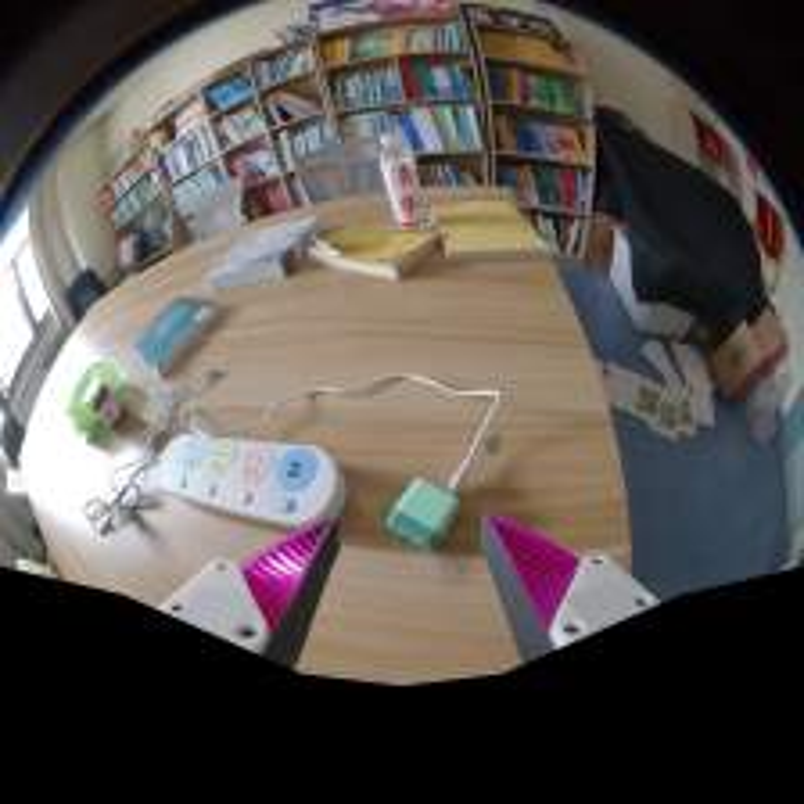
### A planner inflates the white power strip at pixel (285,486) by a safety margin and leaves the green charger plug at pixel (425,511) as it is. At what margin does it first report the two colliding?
Around 0.04 metres.

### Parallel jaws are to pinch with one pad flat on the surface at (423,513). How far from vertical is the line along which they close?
Around 2 degrees.

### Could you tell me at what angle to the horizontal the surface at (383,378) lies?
Around 0 degrees.

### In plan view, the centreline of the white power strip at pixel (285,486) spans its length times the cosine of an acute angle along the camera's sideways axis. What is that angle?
Around 7 degrees.

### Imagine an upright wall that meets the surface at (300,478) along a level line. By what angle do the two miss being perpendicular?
Around 3 degrees.

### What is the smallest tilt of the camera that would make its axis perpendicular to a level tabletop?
Around 37 degrees.

